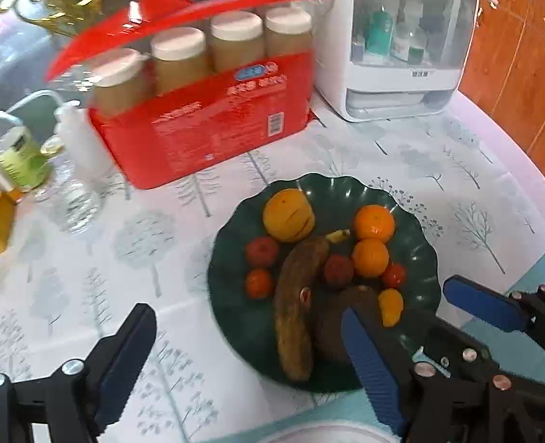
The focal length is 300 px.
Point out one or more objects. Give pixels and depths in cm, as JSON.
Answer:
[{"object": "brown banana", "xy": [295, 304], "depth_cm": 25.3}, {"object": "white cabinet box", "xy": [397, 32], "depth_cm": 34.1}, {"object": "dark green plate", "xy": [415, 238], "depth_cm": 30.6}]

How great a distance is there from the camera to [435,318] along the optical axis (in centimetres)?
12.5

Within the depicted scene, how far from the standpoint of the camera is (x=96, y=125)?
0.272 metres

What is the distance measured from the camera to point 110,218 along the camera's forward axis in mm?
363

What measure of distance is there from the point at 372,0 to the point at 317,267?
13.60 inches

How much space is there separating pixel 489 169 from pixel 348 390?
423mm

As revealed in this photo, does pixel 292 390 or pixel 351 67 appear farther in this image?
pixel 351 67

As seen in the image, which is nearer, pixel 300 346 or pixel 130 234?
pixel 300 346

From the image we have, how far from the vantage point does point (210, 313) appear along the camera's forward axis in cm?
29.0

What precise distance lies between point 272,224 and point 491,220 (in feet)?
1.059

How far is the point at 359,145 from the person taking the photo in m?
0.423

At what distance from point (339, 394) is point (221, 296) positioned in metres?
0.152

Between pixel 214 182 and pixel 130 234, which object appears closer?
pixel 130 234

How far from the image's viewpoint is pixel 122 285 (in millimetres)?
307

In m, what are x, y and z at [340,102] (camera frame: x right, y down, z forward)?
(0.105, -0.179, 0.413)

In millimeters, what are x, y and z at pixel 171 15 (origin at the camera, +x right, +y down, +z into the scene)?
(-96, -211, 233)

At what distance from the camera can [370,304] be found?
9.32 inches

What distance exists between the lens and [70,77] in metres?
0.215
